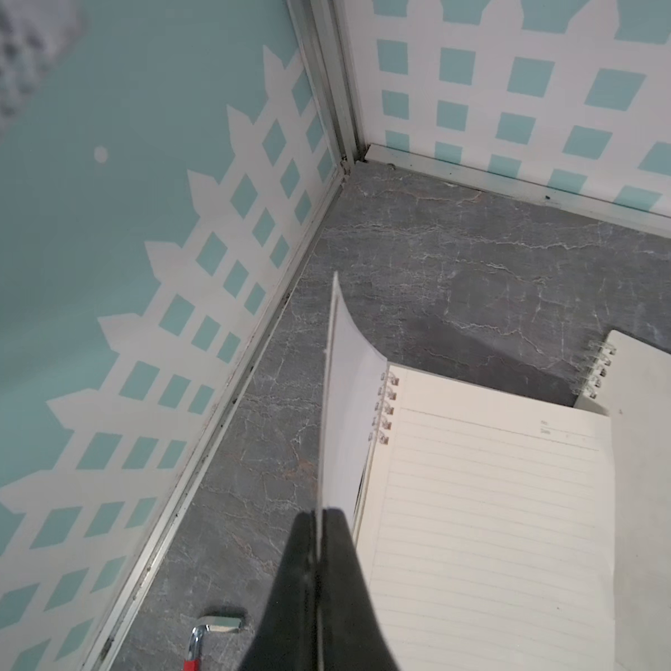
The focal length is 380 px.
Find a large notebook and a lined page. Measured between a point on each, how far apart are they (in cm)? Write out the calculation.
Large notebook: pixel (467, 476), depth ~ 30.2 cm
Lined page: pixel (485, 537), depth ~ 28.5 cm
Gap across the image ~ 3.7 cm
Depth gap = 30.2 - 28.5 = 1.7 cm
Distance = sqrt(gap across the image**2 + depth gap**2) = sqrt(3.7**2 + 1.7**2) = 4.1 cm
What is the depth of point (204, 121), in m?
0.281
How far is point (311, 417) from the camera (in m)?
0.358
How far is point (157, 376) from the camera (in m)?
0.329
